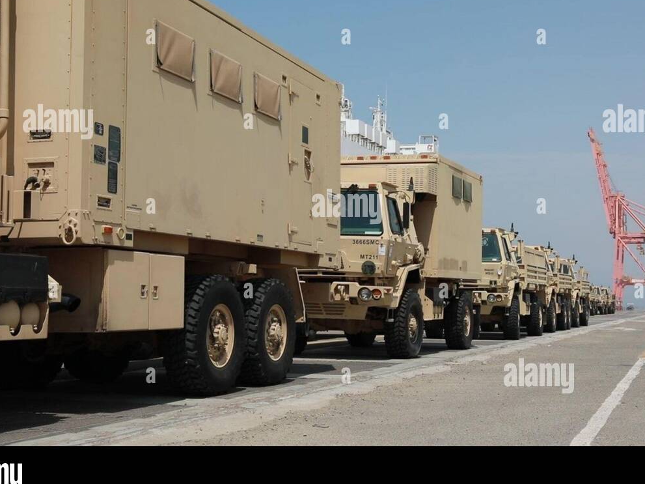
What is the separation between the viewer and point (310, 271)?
1561 cm

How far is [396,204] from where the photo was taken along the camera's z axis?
17.0 metres

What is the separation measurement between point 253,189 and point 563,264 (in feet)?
93.7

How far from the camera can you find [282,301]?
12.5 metres

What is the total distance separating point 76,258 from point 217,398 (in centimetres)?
281

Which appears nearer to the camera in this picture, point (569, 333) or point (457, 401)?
point (457, 401)

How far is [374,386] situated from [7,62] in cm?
627

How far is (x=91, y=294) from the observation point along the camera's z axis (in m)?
8.61

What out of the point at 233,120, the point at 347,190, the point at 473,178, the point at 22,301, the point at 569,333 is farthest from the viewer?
the point at 569,333

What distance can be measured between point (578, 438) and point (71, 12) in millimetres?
5598

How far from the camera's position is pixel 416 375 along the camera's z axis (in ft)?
46.6

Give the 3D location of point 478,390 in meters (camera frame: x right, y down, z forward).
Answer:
(1.92, 1.84, 12.13)

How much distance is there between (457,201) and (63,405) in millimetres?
11729

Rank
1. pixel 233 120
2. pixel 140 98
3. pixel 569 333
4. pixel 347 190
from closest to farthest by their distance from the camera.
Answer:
pixel 140 98 → pixel 233 120 → pixel 347 190 → pixel 569 333

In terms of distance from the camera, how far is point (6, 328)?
7.72m

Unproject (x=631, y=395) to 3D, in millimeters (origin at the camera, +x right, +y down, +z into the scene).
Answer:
(3634, 1806, 11485)

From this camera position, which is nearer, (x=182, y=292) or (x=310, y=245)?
(x=182, y=292)

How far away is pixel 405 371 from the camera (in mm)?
14851

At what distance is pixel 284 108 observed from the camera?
12.5 m

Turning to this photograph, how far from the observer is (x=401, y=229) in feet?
55.6

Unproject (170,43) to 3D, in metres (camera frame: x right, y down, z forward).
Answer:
(-1.51, -1.97, 9.79)

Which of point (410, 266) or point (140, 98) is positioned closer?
point (140, 98)

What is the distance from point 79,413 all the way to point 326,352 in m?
10.4
